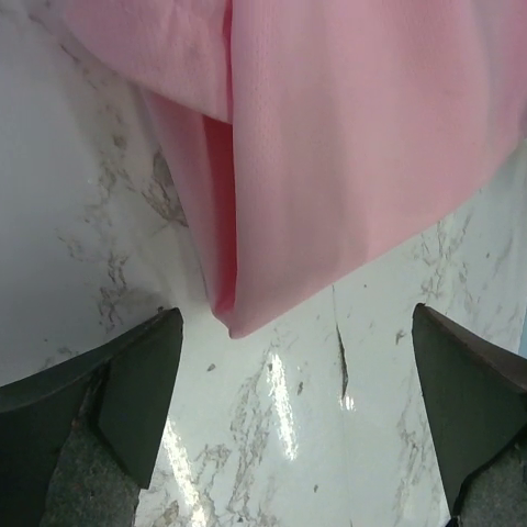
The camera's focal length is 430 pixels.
(1) How much approach distance remains between the fingertips and the cloth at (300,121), in millimetres? Answer in a sentence.
Solution: Along the gripper's pointing direction, the cloth lies ahead of the fingertips by 29 millimetres.
